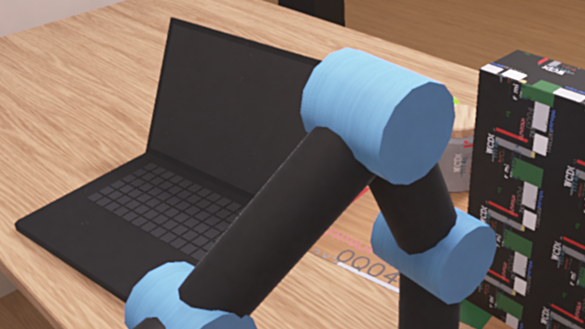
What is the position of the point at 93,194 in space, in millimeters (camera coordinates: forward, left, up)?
(978, 271, -41)

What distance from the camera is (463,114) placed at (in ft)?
3.03

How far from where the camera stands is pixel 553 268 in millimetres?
653

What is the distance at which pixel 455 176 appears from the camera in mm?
925

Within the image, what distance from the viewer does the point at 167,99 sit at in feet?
3.40

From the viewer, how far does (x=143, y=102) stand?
1.24 m

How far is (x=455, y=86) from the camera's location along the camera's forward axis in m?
1.22

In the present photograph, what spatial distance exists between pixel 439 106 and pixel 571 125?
0.20 m

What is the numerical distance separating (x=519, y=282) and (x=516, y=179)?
0.385 feet

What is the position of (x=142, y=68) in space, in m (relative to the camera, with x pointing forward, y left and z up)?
(1.371, 0.288, 0.184)

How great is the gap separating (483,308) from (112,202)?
19.84 inches

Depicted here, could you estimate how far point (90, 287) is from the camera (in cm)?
83.4

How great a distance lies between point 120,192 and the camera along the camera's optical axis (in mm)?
980

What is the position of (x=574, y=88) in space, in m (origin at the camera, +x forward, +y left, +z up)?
(0.585, -0.238, 0.065)

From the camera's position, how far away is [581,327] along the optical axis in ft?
2.15

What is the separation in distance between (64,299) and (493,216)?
48.8 cm
